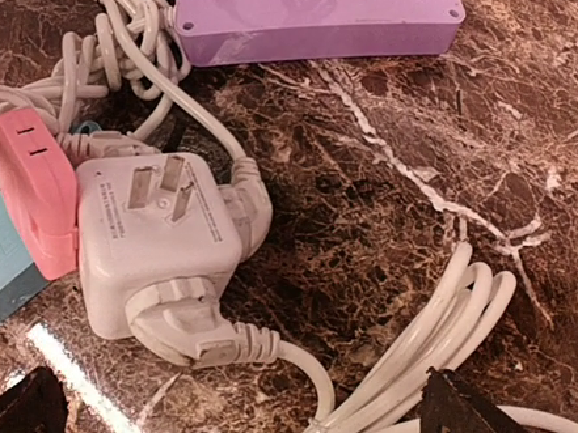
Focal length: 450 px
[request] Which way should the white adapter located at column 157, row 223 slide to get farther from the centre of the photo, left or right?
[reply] left
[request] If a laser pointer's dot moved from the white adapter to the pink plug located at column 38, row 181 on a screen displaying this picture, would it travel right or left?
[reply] left
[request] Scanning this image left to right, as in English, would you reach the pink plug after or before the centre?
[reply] before
